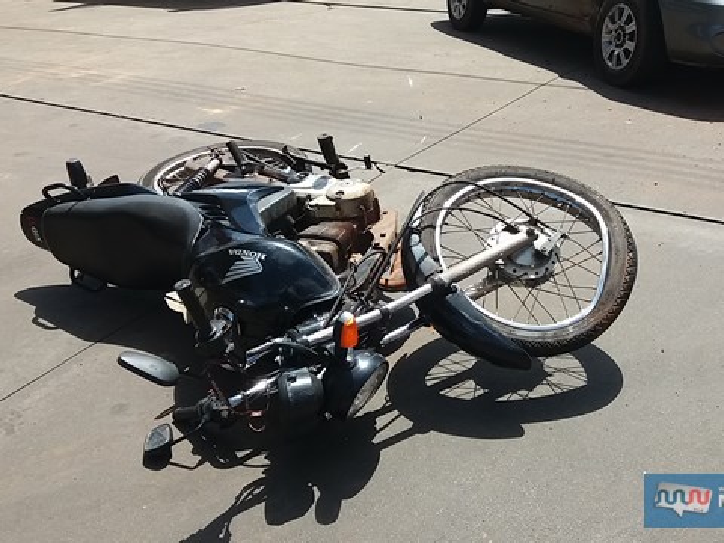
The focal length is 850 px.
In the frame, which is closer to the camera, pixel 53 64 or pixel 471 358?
pixel 471 358

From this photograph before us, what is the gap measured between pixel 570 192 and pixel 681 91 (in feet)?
11.6

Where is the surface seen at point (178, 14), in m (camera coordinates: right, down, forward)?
(-2.58, -3.62, 12.05)

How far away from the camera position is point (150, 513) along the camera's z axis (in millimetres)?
2924

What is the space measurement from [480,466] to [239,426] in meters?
0.97

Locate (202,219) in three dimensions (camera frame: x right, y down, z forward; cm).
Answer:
(-67, -22, 359)

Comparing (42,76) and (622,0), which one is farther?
(42,76)

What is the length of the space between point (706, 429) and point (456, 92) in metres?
4.51

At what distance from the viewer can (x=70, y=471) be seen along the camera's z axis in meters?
3.17

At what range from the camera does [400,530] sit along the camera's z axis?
2.73 metres

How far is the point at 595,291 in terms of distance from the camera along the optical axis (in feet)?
12.1

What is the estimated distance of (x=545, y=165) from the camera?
536 cm

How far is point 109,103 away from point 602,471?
609 cm

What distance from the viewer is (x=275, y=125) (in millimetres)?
6651

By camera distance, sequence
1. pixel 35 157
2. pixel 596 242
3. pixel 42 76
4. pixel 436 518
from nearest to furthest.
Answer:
pixel 436 518
pixel 596 242
pixel 35 157
pixel 42 76

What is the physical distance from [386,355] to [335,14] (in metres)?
8.08

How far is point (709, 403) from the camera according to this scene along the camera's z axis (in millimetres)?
3154

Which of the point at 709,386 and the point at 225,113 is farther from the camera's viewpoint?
the point at 225,113

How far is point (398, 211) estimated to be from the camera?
494 centimetres

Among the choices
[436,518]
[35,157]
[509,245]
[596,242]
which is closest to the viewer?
[436,518]

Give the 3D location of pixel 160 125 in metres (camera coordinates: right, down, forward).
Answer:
(-1.62, -1.17, 6.92)

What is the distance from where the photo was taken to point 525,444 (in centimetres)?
305

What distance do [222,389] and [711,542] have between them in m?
1.90
